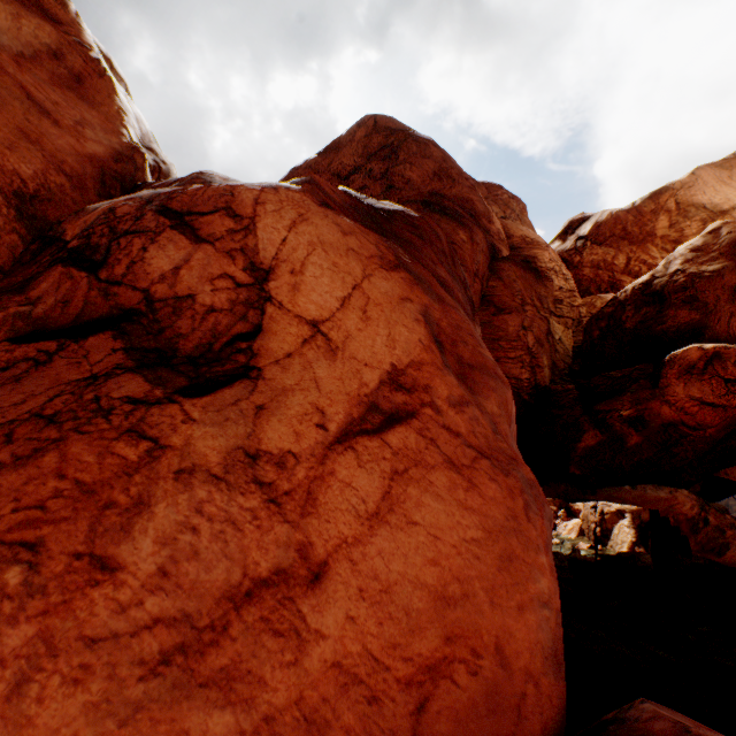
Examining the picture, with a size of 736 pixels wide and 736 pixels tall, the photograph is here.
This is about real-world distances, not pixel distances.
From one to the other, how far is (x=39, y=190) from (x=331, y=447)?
11.0 metres

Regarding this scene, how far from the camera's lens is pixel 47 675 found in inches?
154

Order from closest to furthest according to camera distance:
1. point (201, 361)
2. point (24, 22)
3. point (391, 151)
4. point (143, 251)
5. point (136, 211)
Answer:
1. point (201, 361)
2. point (143, 251)
3. point (136, 211)
4. point (24, 22)
5. point (391, 151)

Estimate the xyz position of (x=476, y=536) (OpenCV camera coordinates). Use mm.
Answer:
(2075, 3217, 7027)

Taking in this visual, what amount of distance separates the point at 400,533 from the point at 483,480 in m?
2.51

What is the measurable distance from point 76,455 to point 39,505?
2.37ft

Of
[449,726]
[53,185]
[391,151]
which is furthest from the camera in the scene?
[391,151]

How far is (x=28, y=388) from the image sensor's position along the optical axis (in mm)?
6270

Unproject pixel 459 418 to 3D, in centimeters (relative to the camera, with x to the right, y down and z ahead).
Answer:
(206, 113, 830)

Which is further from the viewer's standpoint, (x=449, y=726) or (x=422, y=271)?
(x=422, y=271)

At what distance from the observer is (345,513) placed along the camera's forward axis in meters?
5.97

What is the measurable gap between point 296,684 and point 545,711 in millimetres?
5006

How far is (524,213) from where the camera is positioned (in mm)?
37719

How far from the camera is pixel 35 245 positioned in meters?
9.12

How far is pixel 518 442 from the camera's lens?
2317 cm

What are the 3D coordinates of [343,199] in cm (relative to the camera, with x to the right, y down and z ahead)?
(-77, -525, 1148)

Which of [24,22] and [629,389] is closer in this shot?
[24,22]

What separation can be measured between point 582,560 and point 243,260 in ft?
107

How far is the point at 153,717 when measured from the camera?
417cm

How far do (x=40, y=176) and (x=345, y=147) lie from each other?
24961 mm

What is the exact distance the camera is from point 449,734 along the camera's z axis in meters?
5.57

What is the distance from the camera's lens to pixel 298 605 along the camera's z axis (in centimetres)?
517

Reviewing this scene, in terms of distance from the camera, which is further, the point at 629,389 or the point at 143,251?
the point at 629,389
